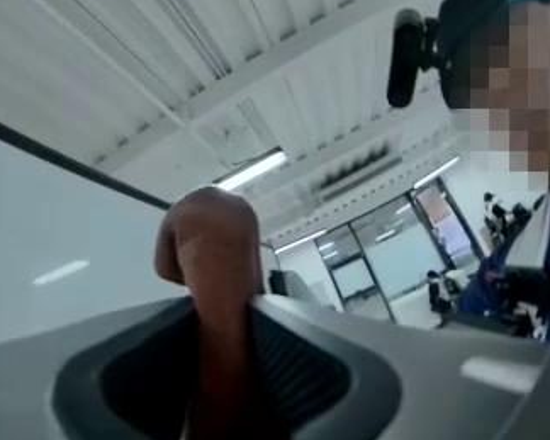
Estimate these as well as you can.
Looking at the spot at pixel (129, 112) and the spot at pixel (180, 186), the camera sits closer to the spot at pixel (129, 112).
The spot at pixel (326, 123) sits 263 cm from the camera.
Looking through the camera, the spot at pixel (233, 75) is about 167 cm away.
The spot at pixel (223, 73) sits 163 cm from the camera.
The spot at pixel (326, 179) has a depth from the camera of 377 cm.
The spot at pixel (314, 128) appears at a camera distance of 263 cm.
